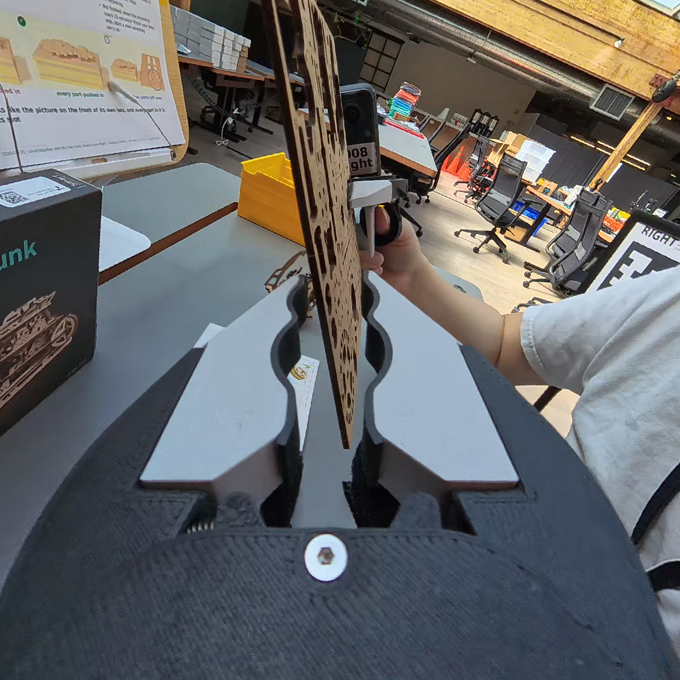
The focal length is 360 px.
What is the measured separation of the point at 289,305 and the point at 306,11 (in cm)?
11.4

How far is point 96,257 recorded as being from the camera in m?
0.27

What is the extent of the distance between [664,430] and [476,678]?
1.296ft

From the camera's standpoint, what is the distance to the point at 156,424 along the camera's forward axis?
0.08 metres

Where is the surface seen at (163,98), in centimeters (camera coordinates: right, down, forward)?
(-21.7, -30.0, 41.1)

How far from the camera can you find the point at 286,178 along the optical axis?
808 mm

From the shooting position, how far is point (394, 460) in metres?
0.07

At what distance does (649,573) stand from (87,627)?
1.378 feet

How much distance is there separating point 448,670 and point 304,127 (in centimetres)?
12.9

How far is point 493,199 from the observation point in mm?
3860

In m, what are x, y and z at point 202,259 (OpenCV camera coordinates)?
(-0.207, -0.125, 0.528)

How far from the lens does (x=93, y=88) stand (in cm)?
32.2

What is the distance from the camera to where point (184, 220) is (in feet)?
1.96

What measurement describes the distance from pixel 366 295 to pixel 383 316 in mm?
18

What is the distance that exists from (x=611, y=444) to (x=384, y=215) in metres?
0.31

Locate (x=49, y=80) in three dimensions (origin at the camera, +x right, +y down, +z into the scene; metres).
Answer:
(-0.247, -0.223, 0.283)

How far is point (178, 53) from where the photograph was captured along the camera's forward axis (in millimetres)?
2224

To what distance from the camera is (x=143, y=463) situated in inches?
2.72
